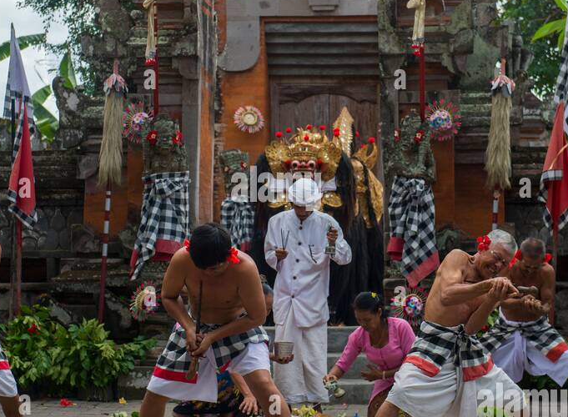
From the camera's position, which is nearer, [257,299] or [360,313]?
[257,299]

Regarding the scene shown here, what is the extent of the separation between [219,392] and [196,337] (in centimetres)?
286

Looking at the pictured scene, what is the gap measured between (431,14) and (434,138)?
1745mm

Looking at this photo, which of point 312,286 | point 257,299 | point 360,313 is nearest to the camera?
point 257,299

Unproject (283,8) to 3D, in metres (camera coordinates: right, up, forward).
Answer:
(-0.01, 2.45, 16.79)

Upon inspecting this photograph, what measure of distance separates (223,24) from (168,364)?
8871mm

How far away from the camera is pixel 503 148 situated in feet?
47.3

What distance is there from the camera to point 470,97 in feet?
50.9

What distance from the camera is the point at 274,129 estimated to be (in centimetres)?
1697

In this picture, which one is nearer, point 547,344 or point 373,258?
point 547,344

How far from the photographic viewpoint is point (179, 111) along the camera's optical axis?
51.0 ft

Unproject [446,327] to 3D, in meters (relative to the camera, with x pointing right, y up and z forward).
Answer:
(1.08, -0.79, 9.06)

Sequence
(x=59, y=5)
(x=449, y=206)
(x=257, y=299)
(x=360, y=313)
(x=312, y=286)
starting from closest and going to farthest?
(x=257, y=299), (x=360, y=313), (x=312, y=286), (x=449, y=206), (x=59, y=5)

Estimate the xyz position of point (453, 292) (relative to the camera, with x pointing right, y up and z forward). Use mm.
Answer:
(1091, -540, 8812)

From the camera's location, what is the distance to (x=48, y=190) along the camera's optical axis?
15255 millimetres

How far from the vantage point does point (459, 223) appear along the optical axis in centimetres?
1500

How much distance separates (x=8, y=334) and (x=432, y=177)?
454 centimetres

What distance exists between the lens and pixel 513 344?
1119cm

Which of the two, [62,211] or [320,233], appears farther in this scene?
[62,211]

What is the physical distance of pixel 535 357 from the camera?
36.7 feet

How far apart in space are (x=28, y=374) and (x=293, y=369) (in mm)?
2788

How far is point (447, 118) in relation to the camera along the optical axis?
14.0 meters

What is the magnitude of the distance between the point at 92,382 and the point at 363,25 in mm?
5857
